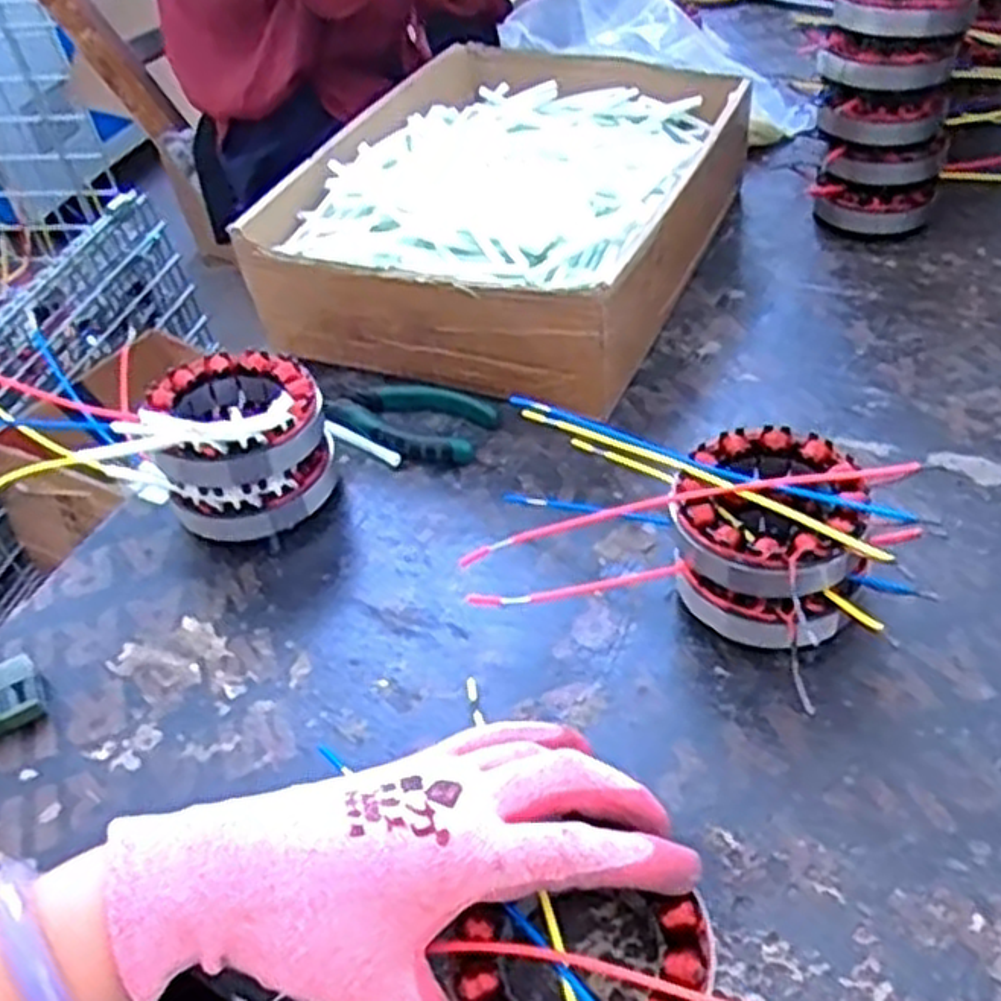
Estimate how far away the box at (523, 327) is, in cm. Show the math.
Endpoints: (235, 226), (723, 223)
Real size ≈ 33.6 cm
Size in the image = √((723 − 235)² + (226 − 223)²) = 488 px
Focal length ≈ 1000 px
Distance from the camera = focal length × real size / size in the image = 1000 × 33.6 / 488 = 68.9 cm
